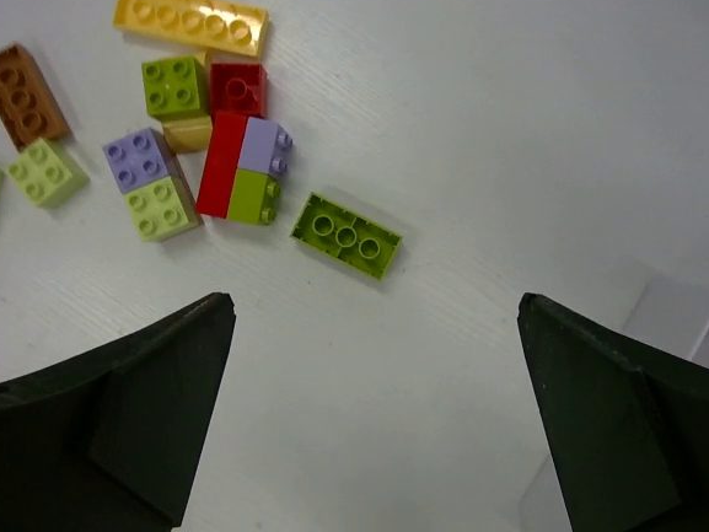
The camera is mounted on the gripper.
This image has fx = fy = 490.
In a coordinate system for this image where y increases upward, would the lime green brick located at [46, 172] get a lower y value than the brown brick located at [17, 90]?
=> yes
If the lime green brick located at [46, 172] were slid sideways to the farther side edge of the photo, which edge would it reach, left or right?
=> right
